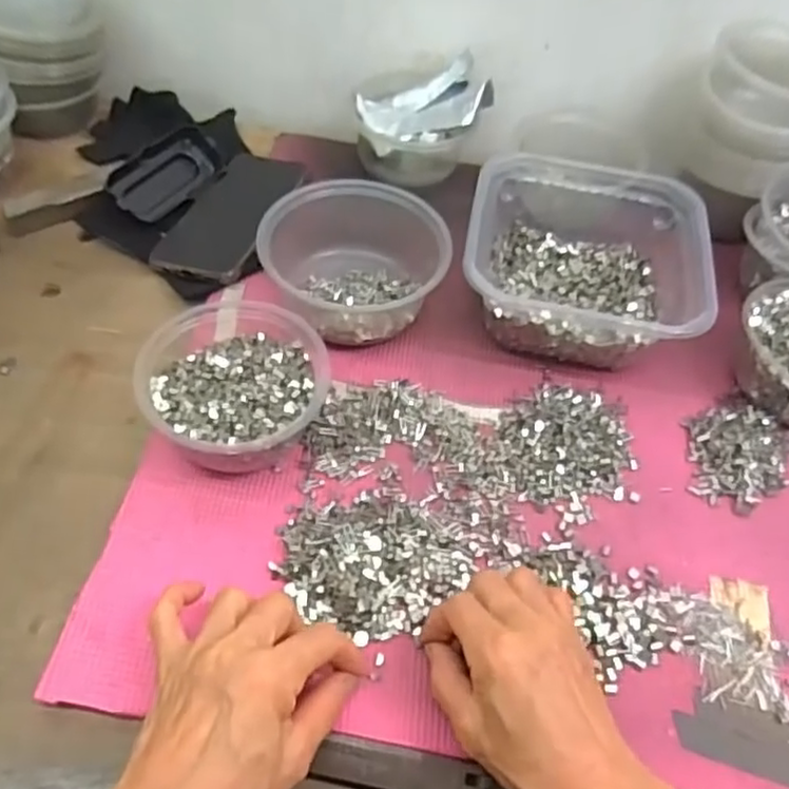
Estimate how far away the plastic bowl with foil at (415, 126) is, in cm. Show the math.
Opposite edges: (354, 104), (492, 104)
Actual size ≈ 12.4 cm
Size in pixels = 492 - 354 = 138 px
Focal length ≈ 700 px
Distance = focal length · actual size / size in pixels = 700 · 12.4 / 138 = 62.9 cm
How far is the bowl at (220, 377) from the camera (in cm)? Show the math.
Opposite edges: (133, 384), (331, 384)
Actual size ≈ 12.7 cm
Size in pixels = 331 - 133 = 198 px
Distance = focal length · actual size / size in pixels = 700 · 12.7 / 198 = 44.9 cm
